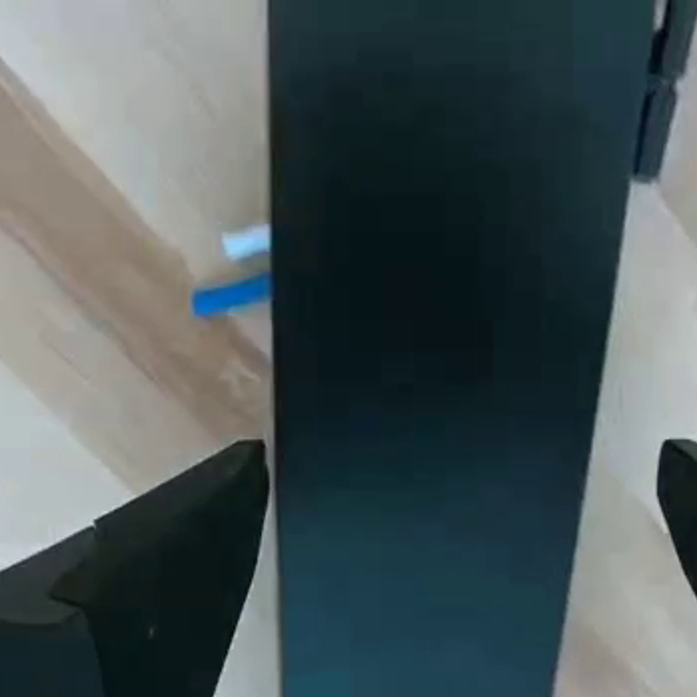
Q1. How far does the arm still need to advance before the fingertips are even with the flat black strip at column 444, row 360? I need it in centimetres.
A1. around 3.2 cm

